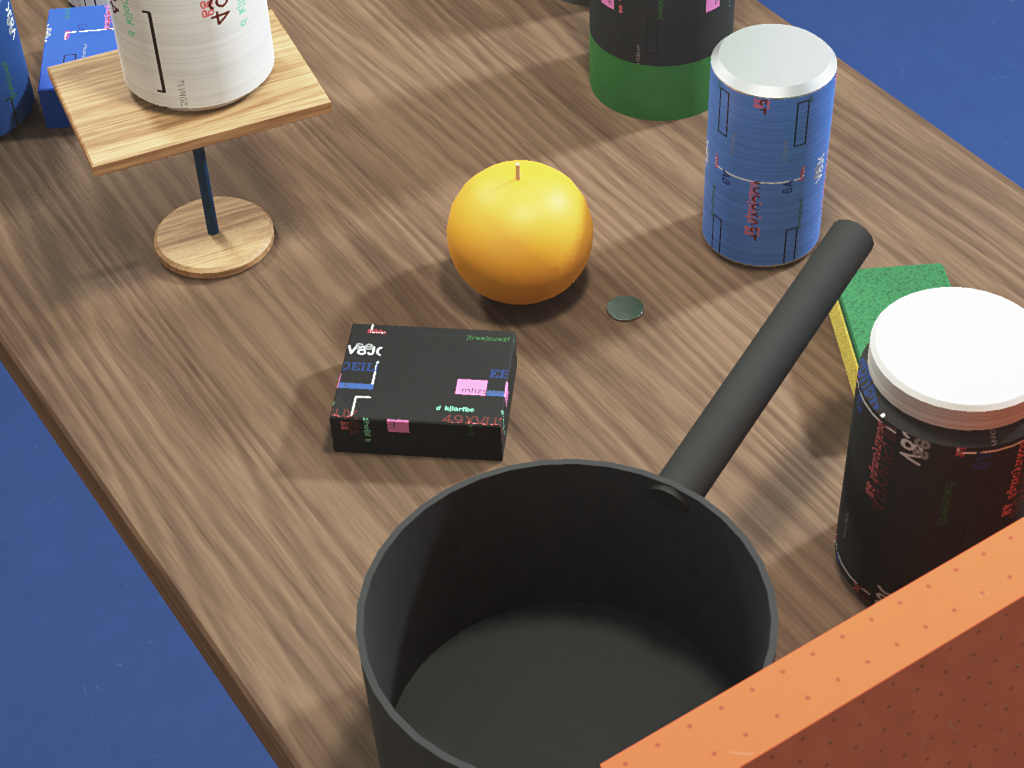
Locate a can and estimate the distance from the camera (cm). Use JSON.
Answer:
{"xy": [767, 144], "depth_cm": 99.0}

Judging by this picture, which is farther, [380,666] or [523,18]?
[523,18]

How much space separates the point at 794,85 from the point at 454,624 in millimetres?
331

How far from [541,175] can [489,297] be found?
7.2 cm

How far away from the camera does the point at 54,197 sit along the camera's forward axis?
111.9 cm

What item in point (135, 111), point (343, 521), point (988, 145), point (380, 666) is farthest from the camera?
point (988, 145)

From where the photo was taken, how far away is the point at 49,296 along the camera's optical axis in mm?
1055

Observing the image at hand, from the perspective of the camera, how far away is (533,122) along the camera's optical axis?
1158 millimetres

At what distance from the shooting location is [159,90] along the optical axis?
38.44 inches

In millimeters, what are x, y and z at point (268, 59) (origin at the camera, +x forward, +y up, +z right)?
(997, 171, -128)

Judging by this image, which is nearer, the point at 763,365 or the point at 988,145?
the point at 763,365

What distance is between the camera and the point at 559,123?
1.157 metres

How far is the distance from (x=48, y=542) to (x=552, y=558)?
1445 mm

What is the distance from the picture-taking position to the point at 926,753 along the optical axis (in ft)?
1.715

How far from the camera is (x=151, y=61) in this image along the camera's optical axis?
3.165 feet

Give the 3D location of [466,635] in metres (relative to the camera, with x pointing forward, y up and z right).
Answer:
(0.869, -0.116, -0.021)

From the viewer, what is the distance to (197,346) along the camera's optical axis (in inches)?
40.22

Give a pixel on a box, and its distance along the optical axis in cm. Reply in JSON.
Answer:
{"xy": [425, 392], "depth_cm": 95.4}

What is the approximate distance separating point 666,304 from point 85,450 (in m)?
0.320
